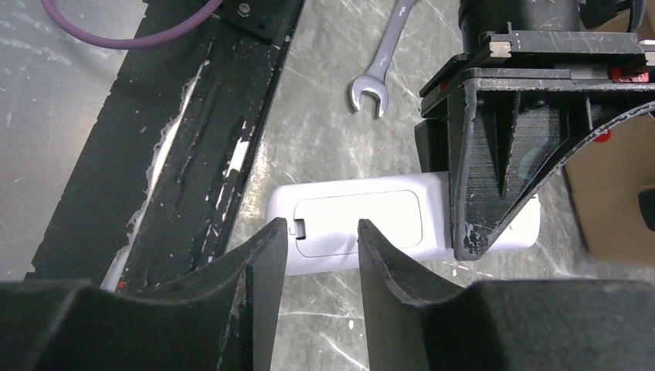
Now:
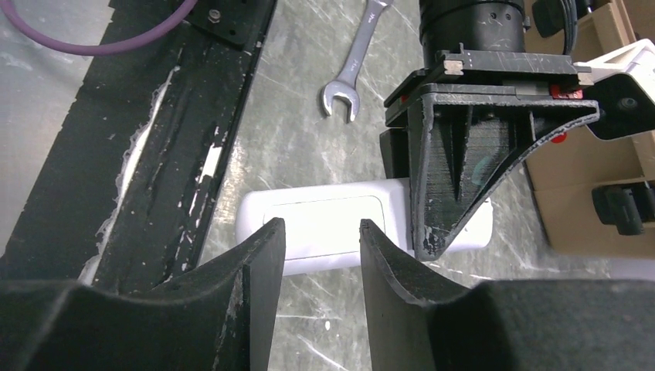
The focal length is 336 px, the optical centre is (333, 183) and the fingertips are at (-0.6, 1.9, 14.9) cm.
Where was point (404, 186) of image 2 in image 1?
[442, 180]
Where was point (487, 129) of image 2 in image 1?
[536, 118]
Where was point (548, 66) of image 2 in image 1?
[610, 45]
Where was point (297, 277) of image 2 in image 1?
[322, 275]
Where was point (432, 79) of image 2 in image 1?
[475, 64]
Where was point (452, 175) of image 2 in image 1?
[496, 168]
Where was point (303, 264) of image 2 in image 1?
[329, 262]
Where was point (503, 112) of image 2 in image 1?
[554, 98]
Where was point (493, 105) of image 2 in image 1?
[544, 90]
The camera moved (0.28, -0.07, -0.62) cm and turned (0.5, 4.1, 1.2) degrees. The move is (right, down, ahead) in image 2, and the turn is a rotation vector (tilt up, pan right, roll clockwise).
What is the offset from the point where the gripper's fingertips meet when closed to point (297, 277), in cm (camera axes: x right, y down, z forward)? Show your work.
In image 1: (322, 275)
Lens distortion: small
Corrected for the turn = (322, 275) rotated by (-0.5, -4.1, -1.2) degrees = (300, 279)
Shift in x = 300 - 297 = 3 px, too small to triangulate
Estimated depth ≈ 32.4 cm
Right of the camera = (x - centre x) · depth / focal length = (297 - 333) · 32.4 / 336 = -3.5 cm
Down from the camera = (y - centre y) · depth / focal length = (277 - 183) · 32.4 / 336 = 9.1 cm
Offset = (right, down, depth) - fingertips = (-3.5, 9.1, 32.4) - (-0.6, 1.9, 14.9) = (-2.9, 7.2, 17.5) cm
Would the fingertips close on that exact spot? no
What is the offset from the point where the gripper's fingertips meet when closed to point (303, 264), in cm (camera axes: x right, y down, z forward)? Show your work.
In image 1: (329, 262)
Lens distortion: small
Corrected for the turn = (329, 262) rotated by (-0.5, -4.1, -1.2) degrees = (307, 266)
Shift in x = 307 - 303 = 4 px, too small to triangulate
Estimated depth ≈ 16.9 cm
Right of the camera = (x - centre x) · depth / focal length = (303 - 333) · 16.9 / 336 = -1.5 cm
Down from the camera = (y - centre y) · depth / focal length = (264 - 183) · 16.9 / 336 = 4.1 cm
Offset = (right, down, depth) - fingertips = (-1.5, 4.1, 16.9) - (-0.6, 1.9, 14.9) = (-0.9, 2.2, 2.0) cm
Would the fingertips close on that exact spot? no
